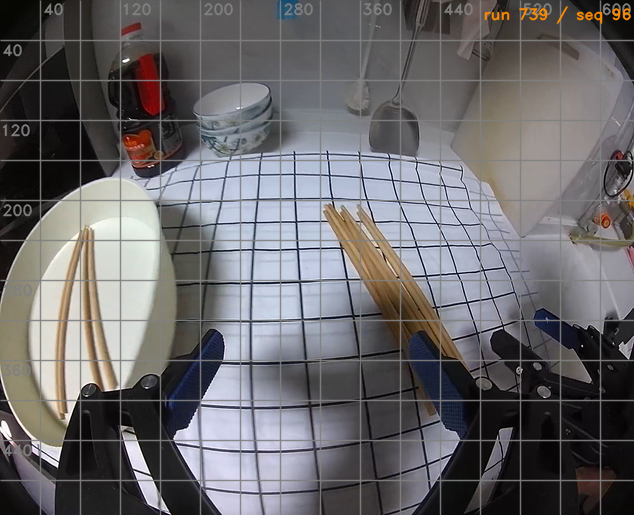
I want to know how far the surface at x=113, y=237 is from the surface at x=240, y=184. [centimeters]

I get 18.0 cm.

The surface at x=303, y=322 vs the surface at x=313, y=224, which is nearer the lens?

The surface at x=303, y=322 is nearer the lens.

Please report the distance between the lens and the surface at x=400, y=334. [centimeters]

It's 21.5 cm away.

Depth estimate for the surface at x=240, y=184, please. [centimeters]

Around 29.6 cm.

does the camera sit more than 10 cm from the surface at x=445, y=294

yes

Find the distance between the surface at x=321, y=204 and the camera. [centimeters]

About 29.7 cm from the camera.

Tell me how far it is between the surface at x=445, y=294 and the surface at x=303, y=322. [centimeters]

About 16.1 cm, straight-line.

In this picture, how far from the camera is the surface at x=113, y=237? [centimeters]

21.4 cm.

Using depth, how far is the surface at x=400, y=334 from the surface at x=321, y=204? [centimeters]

About 17.9 cm, straight-line.

